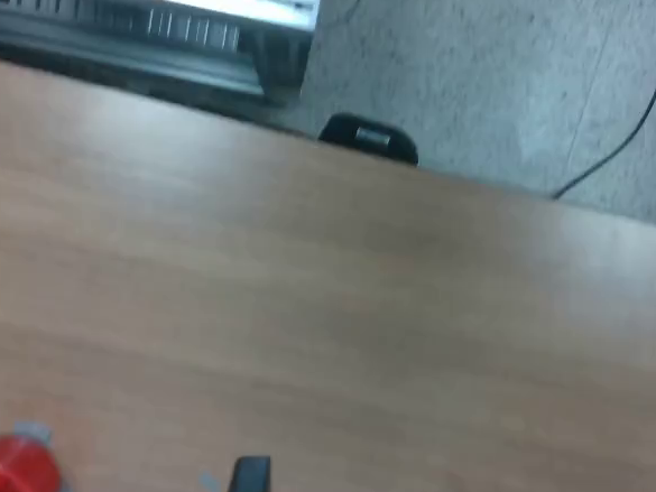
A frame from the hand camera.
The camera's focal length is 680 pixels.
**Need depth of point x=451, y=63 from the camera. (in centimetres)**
Looks like 128 centimetres.

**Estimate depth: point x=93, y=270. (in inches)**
The camera is 23 inches from point x=93, y=270.

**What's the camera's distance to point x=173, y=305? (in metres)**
Close to 0.60 metres.

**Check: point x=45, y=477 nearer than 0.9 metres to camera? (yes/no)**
Yes

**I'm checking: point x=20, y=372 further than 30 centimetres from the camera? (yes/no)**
Yes

